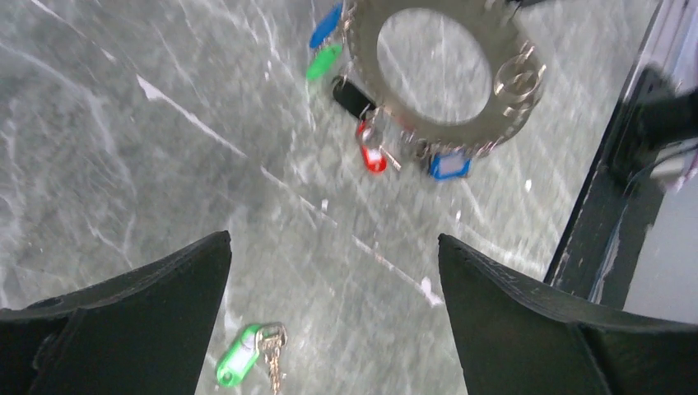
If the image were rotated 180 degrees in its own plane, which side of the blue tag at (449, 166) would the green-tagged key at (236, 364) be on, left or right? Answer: Right.
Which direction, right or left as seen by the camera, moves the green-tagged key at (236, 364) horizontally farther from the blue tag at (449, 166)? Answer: Left.
